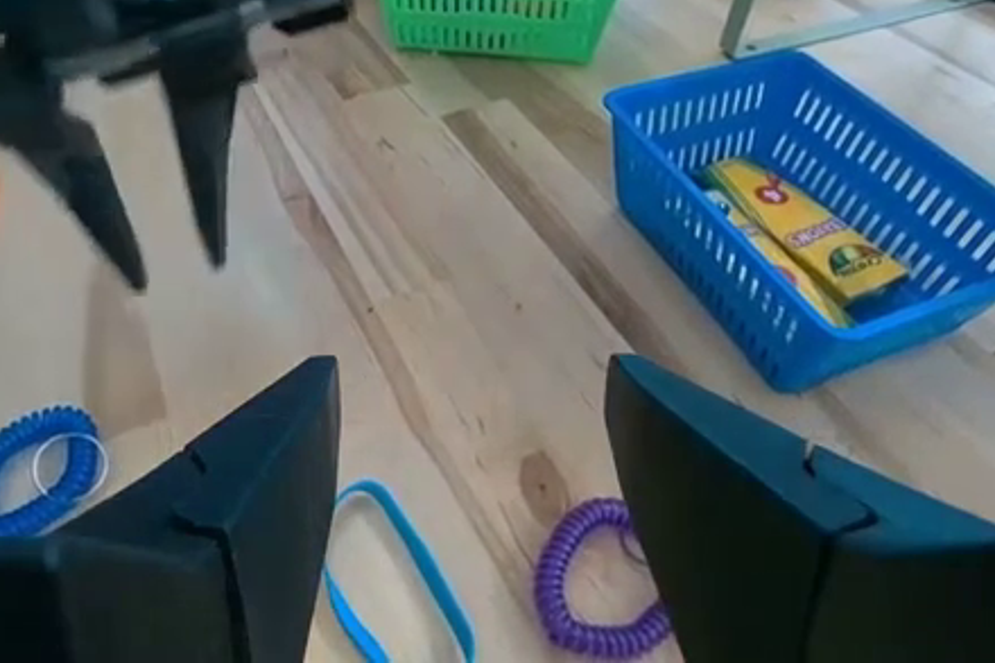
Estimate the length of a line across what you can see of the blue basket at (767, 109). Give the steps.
Real span ≈ 11.8 cm
Opposite edges: (699, 297), (903, 125)
Apparent span = sqrt((903 - 699)^2 + (297 - 125)^2) = 267 px
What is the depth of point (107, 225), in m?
0.252
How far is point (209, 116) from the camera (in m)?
0.252
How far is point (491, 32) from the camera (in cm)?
44.9
